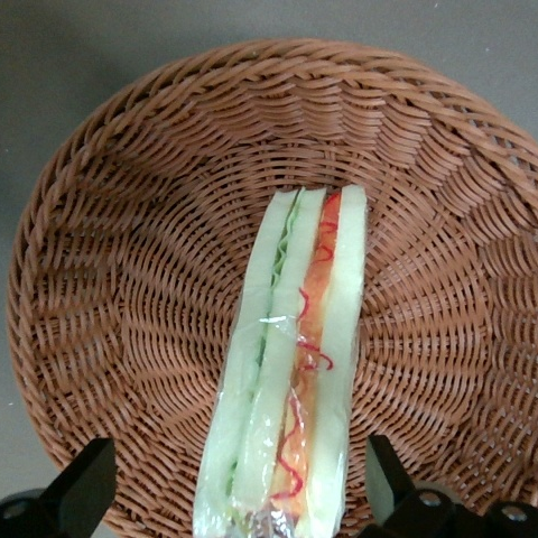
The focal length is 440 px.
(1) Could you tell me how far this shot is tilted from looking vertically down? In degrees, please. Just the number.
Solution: 17
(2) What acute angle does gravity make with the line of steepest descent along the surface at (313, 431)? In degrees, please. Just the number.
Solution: 48
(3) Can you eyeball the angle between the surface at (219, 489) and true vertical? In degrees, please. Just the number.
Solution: 47
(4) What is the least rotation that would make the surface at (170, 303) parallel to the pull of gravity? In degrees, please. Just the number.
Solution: 87
